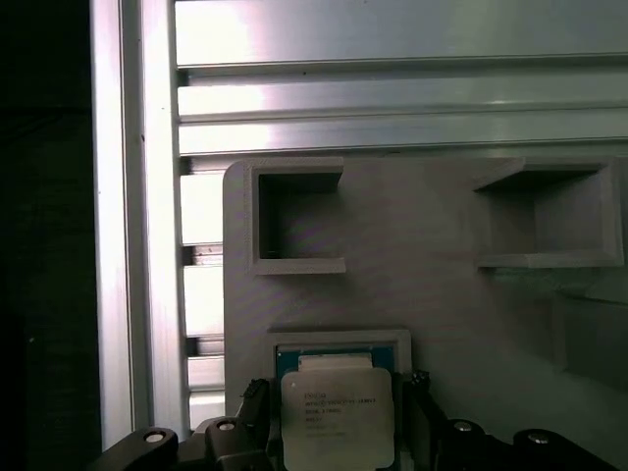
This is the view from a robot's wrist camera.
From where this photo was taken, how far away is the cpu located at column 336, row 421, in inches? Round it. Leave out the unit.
6

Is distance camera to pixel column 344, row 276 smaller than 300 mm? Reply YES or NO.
YES

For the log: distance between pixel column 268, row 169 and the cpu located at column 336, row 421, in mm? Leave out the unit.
95

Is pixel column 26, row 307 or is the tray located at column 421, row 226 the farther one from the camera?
pixel column 26, row 307

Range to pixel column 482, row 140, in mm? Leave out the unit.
176

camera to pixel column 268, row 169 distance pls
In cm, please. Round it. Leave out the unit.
13

